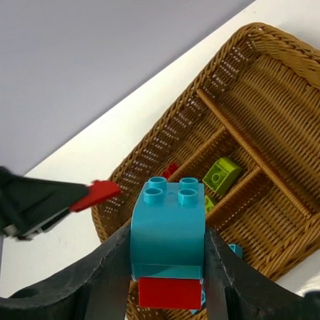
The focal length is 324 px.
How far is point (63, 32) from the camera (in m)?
0.53
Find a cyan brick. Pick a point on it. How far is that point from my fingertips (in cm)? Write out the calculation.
Where the fingertips would meet: at (167, 236), depth ≈ 14.9 cm
Cyan brick: at (168, 222), depth ≈ 14.1 cm
Ahead = object depth − fingertip depth = 14.1 − 14.9 = -0.8 cm
Right of the fingertips ≈ 0.1 cm
Down from the fingertips ≈ -0.7 cm
Straight-line distance = √(ahead² + right² + down²) = √((-0.8)² + 0.1² + (-0.7)²) = 1.1 cm
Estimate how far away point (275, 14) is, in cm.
49.1
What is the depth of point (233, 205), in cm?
40.8
